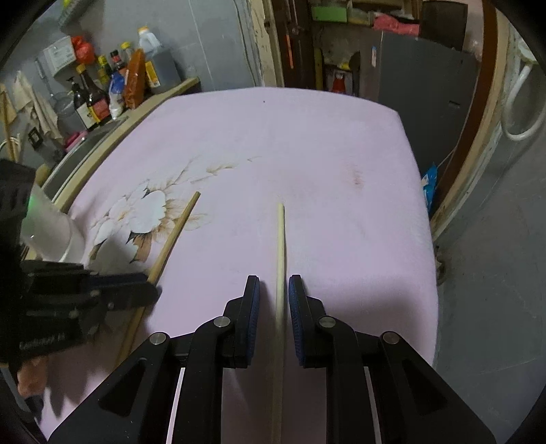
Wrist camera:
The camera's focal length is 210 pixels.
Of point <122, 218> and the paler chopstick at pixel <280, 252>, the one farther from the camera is point <122, 218>.
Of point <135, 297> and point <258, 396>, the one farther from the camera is point <135, 297>.
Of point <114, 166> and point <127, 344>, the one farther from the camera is point <114, 166>.
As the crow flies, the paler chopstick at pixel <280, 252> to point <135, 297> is 10.9 cm.
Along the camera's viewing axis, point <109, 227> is 18.1 cm out.
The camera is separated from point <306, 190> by 16.7 cm.
